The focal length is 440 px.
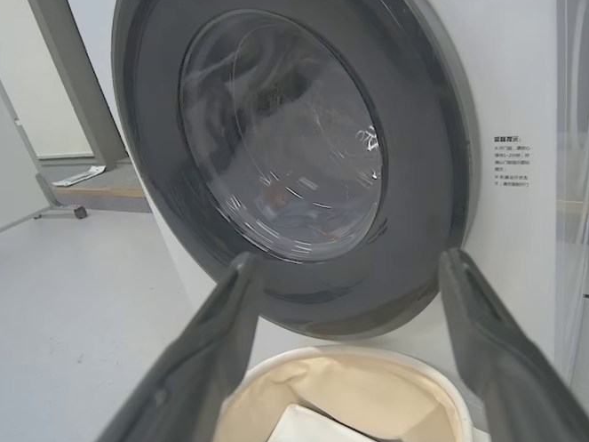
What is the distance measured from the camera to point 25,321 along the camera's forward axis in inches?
52.66

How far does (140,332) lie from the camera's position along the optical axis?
3.719 feet

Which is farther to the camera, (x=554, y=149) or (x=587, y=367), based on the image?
(x=587, y=367)

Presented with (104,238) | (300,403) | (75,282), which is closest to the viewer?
(300,403)

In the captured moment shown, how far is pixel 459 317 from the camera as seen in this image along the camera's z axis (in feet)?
0.273

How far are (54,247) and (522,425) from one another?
6.749 ft

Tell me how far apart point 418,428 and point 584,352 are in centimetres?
36.7

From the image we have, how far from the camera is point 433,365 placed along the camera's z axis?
528mm

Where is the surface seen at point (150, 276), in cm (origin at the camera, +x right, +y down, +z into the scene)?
(-43.6, 16.6, 141.4)

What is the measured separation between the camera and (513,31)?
0.310 metres

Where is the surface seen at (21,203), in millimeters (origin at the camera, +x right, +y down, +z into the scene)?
(-1156, -79, 2008)

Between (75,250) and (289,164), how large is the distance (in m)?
1.481

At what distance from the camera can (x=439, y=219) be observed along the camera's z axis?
38.0 cm

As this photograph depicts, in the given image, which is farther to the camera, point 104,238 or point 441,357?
point 104,238

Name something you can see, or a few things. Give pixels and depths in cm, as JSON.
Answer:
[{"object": "clothes", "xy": [284, 205], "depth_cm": 59.4}]

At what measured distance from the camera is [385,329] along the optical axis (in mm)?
483

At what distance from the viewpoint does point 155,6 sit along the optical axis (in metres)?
0.495

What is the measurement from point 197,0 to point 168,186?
270 millimetres
